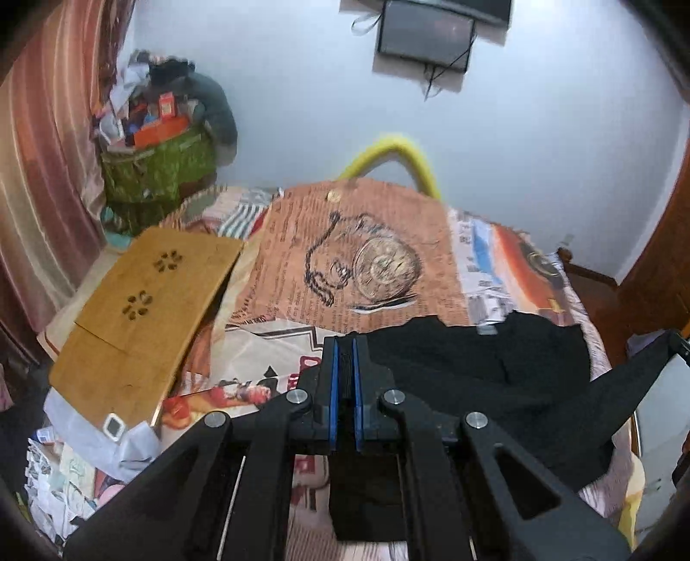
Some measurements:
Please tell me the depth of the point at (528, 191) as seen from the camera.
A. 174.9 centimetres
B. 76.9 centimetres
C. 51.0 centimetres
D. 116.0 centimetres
D.
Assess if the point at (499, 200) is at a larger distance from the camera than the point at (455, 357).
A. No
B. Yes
B.
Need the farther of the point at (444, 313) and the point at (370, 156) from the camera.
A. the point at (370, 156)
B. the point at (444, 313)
A.
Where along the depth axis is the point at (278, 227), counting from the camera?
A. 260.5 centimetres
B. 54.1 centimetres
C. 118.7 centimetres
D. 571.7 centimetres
B.
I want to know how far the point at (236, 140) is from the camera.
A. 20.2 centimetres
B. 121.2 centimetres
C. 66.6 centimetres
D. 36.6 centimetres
B.
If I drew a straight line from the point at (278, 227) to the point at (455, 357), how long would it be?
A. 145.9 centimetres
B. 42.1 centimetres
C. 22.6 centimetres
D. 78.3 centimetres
B.
